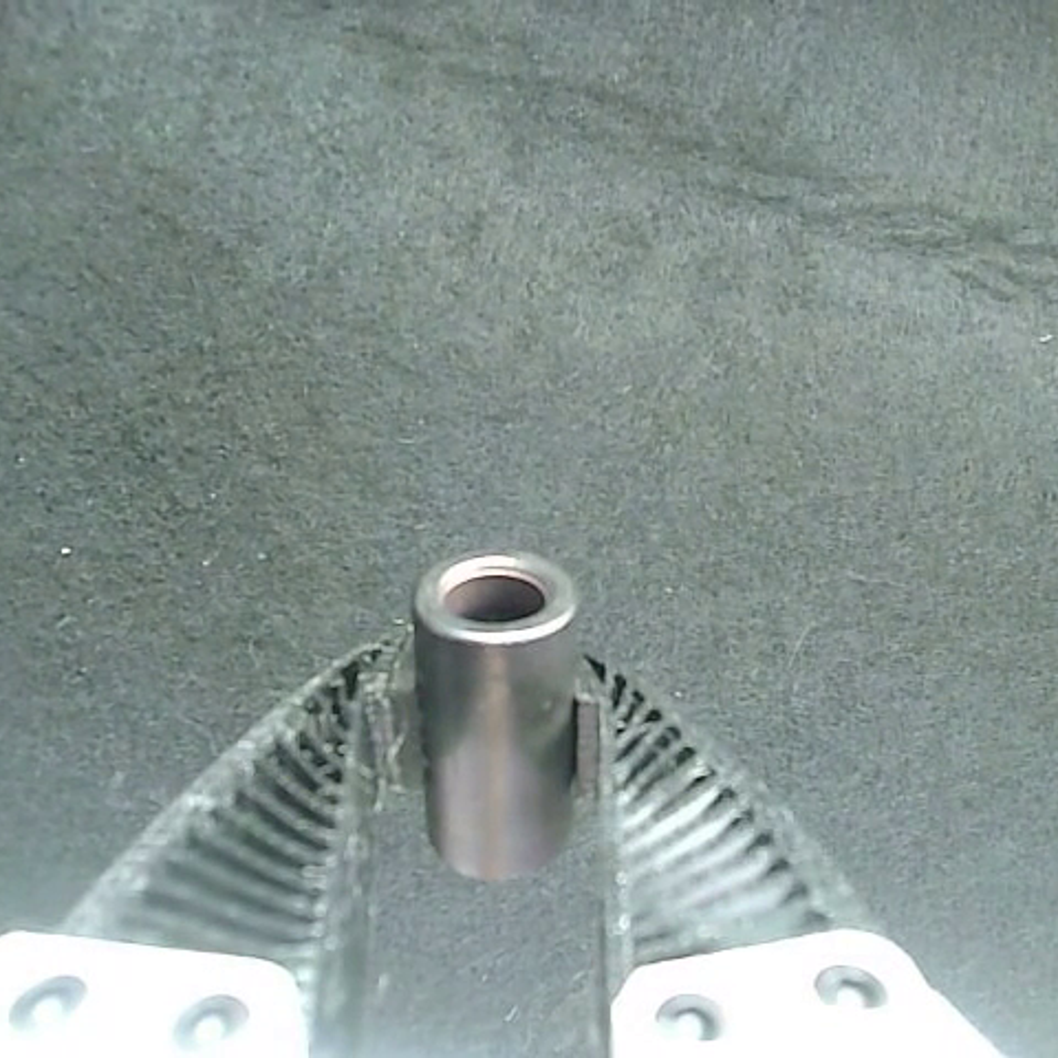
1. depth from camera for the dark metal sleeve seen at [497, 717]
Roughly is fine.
Maybe 11 cm.
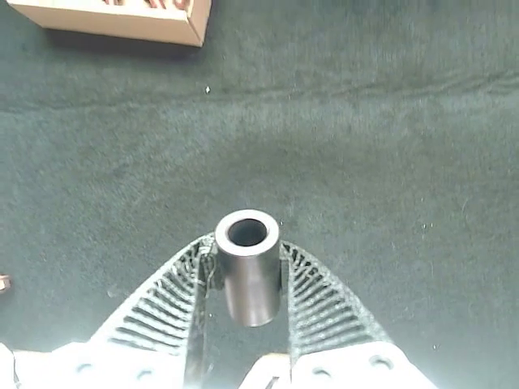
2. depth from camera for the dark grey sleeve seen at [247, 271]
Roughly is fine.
Maybe 11 cm.
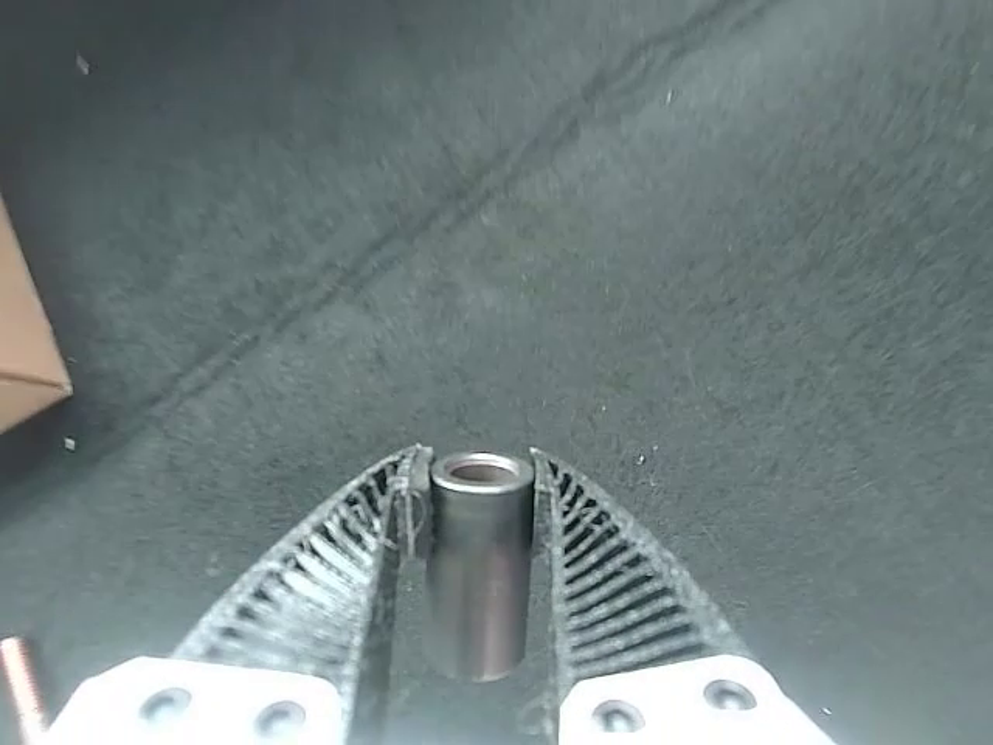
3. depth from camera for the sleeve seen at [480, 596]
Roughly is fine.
Maybe 12 cm.
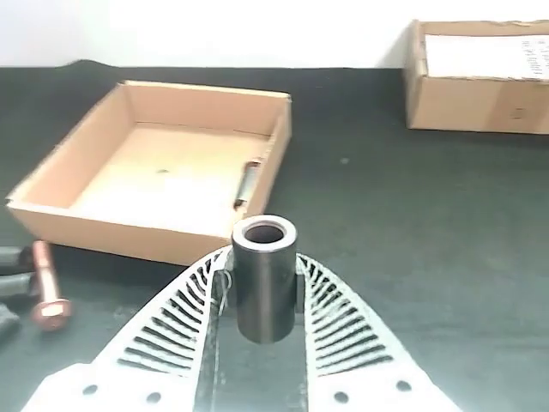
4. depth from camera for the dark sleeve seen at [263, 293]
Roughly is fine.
Maybe 11 cm.
